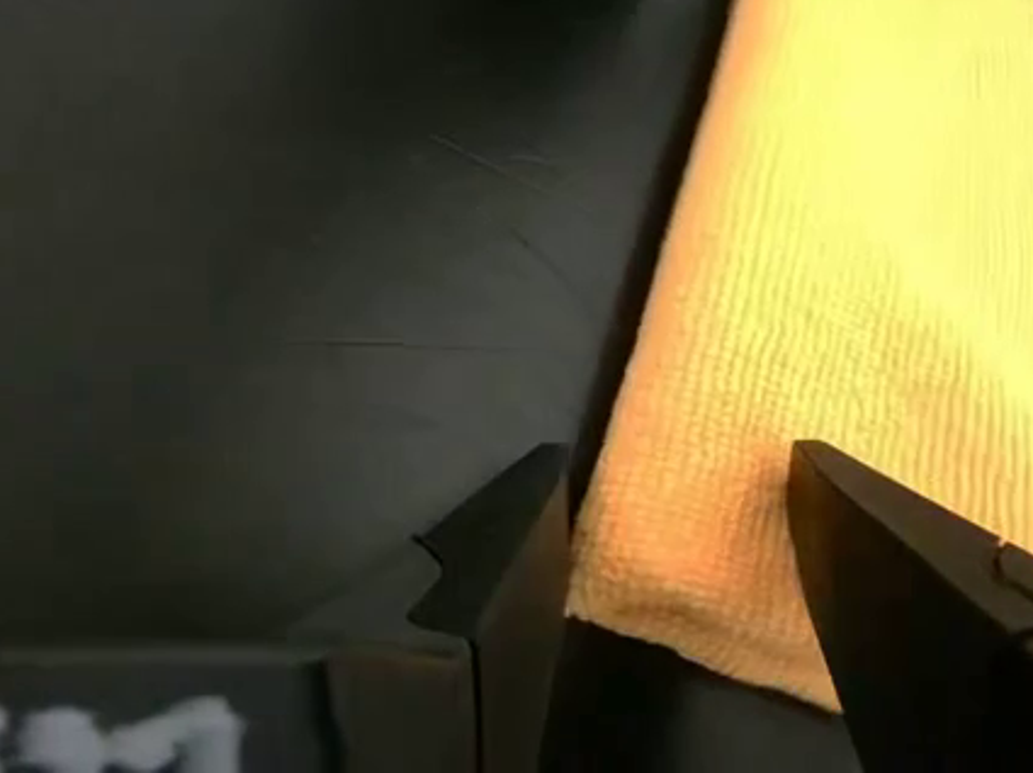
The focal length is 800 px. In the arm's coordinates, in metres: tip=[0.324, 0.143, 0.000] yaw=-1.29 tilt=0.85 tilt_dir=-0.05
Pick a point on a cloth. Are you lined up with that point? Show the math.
Cloth: pixel (973, 297)
Spot straight below the gripper: (671, 478)
Error right in the picture ≈ 0.061 m
Error up in the picture ≈ 0.039 m
Picture right, in the arm's axes = (cos(yaw), sin(yaw)) = (cos(-1.29), sin(-1.29)) = (0.277, -0.961)
Picture up, in the arm's axes = (-sin(yaw), cos(yaw)) = (0.961, 0.277)
Move = error right × picture right + error up × picture up = 0.061 × (0.277, -0.961) + 0.039 × (0.961, 0.277) = (0.054, -0.048) m
Goal = tip + move = (0.324, 0.143) + (0.054, -0.048) = (0.378, 0.095) m
Length of the move = √(0.054² + (-0.048)²) = 0.072 m
Lined up (within 0.02 m)? 0.072 ≥ 0.02, so no
